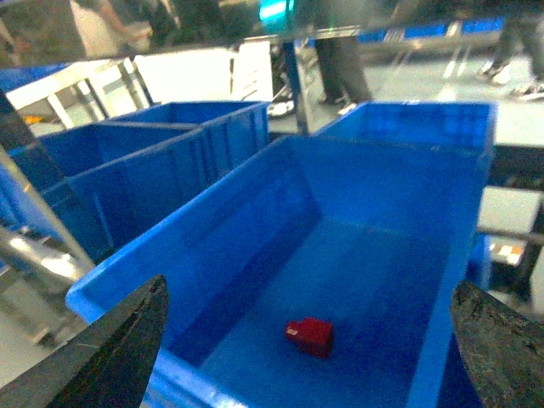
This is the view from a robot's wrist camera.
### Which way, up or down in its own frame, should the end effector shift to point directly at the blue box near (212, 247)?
down

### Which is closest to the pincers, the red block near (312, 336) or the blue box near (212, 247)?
red block

